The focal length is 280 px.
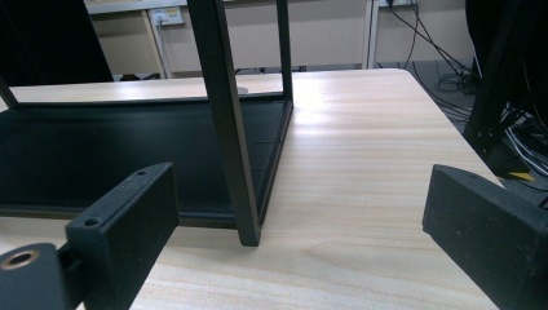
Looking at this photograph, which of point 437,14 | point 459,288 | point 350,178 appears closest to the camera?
point 459,288

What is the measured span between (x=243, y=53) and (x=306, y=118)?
110.4cm

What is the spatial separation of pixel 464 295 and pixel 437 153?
0.087 m

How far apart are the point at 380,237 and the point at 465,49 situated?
123.5 centimetres

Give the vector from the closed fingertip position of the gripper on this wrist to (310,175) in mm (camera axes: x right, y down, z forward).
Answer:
(10, 4, 33)

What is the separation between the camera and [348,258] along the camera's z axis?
0.101 m

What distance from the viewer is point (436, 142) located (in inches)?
6.42

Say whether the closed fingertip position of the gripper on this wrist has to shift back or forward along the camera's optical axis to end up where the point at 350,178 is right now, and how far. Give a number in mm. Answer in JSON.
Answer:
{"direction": "forward", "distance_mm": 28}

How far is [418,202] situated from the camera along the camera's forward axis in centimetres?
12.2

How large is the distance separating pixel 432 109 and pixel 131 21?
1.361 m

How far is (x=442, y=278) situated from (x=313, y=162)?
0.268 feet

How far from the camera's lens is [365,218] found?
0.117 meters

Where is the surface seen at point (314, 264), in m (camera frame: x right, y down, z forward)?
(0.015, 0.039, 0.100)

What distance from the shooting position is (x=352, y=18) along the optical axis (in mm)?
1052

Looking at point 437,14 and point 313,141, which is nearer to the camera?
point 313,141

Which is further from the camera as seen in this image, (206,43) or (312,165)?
(312,165)

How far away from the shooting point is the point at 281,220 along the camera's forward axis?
12.0 centimetres

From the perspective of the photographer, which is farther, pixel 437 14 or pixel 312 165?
pixel 437 14

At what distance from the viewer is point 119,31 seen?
49.14 inches

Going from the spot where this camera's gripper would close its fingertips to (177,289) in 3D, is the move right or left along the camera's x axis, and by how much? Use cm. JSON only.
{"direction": "left", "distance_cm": 4.2}

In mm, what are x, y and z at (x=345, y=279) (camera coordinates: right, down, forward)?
(24, 42, 94)

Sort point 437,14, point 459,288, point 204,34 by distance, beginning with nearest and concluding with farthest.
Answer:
point 204,34
point 459,288
point 437,14

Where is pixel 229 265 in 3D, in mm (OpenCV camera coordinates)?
(-16, 40, 103)

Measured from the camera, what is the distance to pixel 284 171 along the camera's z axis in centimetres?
15.0

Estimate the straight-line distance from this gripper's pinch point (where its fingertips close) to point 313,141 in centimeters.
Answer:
6.7

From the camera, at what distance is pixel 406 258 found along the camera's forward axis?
0.099 meters

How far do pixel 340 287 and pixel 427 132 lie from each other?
0.125 m
